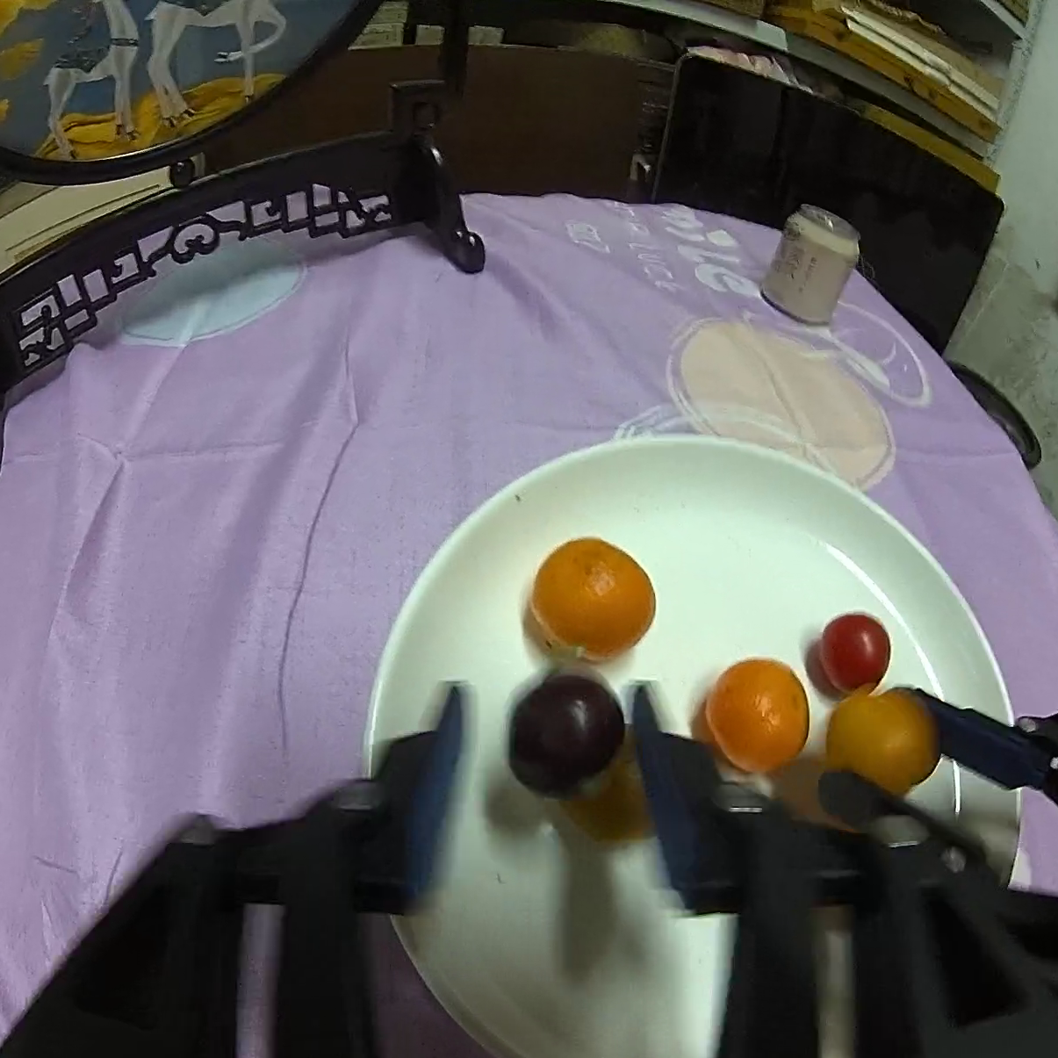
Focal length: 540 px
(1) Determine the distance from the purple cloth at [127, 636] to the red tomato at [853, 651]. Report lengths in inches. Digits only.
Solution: 11.1
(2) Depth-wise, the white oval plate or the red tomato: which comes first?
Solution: white oval plate
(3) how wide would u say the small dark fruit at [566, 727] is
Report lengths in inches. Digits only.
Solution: 1.2
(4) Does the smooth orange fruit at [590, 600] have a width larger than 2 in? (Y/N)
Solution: N
